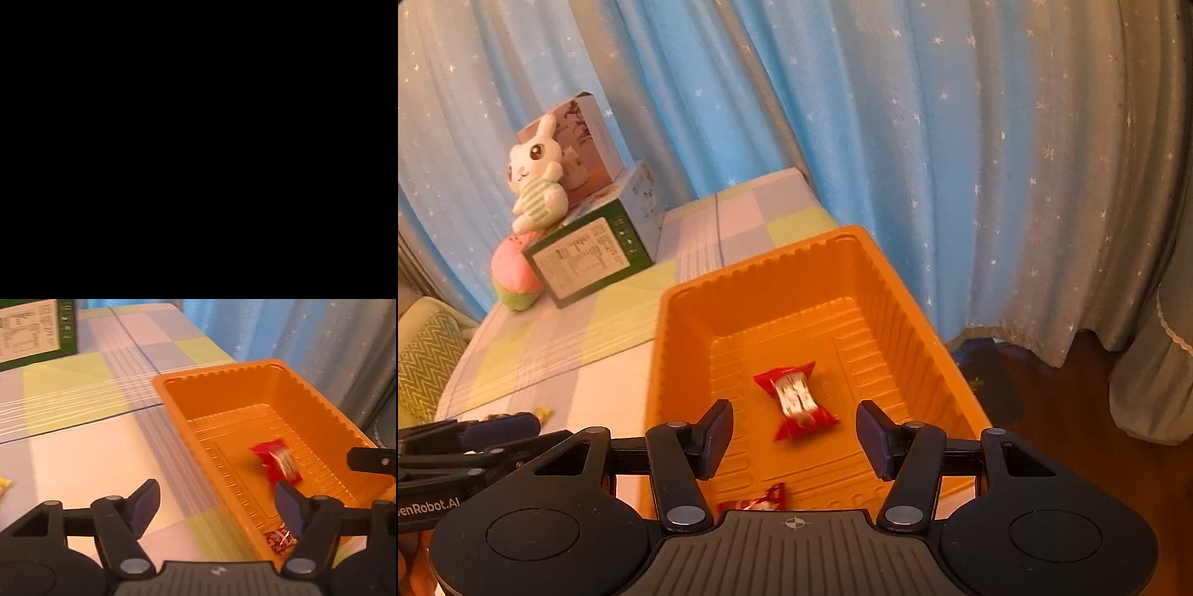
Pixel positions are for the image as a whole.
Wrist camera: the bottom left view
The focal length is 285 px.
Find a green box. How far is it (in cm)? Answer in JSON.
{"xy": [22, 334], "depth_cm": 36.5}
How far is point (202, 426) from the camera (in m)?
0.378
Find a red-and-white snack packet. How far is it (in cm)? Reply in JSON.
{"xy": [277, 462], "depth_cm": 30.9}
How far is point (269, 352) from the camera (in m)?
1.008
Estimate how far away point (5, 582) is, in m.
0.043
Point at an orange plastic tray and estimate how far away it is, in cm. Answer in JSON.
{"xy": [324, 407], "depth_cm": 36.6}
